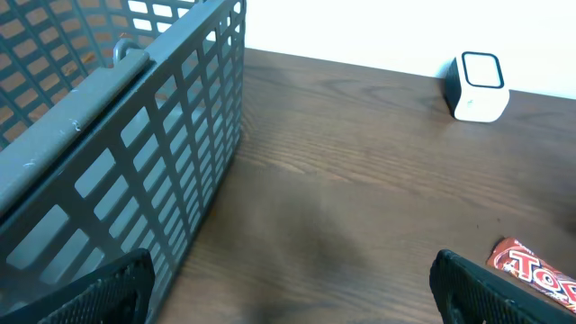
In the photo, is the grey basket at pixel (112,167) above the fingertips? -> yes
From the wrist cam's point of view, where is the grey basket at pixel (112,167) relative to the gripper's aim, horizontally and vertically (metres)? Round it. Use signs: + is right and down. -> [-0.09, +0.00]
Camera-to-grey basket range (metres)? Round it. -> 0.15
